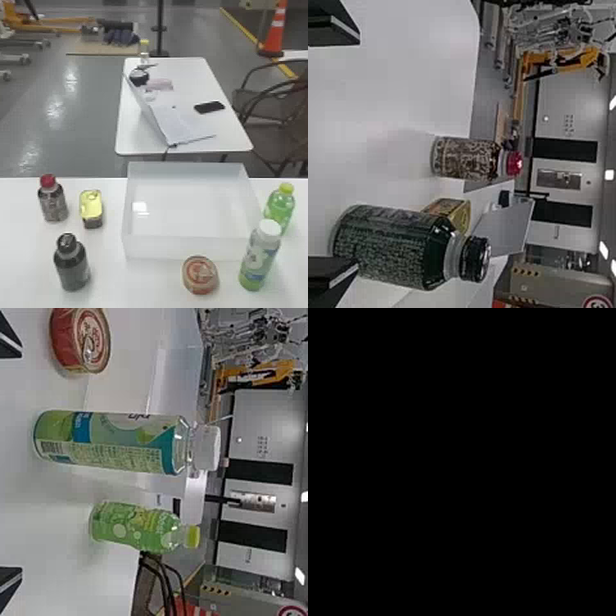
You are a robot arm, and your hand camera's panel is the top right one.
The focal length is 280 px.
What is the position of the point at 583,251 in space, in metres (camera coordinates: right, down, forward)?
(4.339, 3.477, 9.599)

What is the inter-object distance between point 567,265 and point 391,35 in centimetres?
1091.0

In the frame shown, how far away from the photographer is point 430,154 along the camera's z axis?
17.31 inches

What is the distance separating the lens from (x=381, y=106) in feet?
1.042

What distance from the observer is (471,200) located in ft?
3.595

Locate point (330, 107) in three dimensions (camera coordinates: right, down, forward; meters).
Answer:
(-0.109, -0.039, 0.252)

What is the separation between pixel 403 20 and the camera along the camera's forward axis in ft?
1.124

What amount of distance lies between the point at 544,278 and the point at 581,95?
5929mm

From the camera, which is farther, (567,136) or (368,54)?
(567,136)

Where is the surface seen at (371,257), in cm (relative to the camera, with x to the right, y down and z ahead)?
(-7.4, 8.6, 24.5)

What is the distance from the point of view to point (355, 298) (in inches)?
11.94

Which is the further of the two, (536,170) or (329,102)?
(536,170)

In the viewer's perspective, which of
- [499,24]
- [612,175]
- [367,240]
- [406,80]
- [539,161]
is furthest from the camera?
[539,161]

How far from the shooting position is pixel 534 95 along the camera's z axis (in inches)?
373.42

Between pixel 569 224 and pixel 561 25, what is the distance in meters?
8.044

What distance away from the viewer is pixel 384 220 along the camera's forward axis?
25.9 centimetres

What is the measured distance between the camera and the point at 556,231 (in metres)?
9.904

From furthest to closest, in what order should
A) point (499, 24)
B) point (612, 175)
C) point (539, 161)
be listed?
1. point (539, 161)
2. point (612, 175)
3. point (499, 24)

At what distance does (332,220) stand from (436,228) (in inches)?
3.74

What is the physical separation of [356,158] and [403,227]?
88mm

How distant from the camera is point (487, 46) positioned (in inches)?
141.01

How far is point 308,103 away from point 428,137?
0.693 ft

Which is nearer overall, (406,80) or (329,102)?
(329,102)
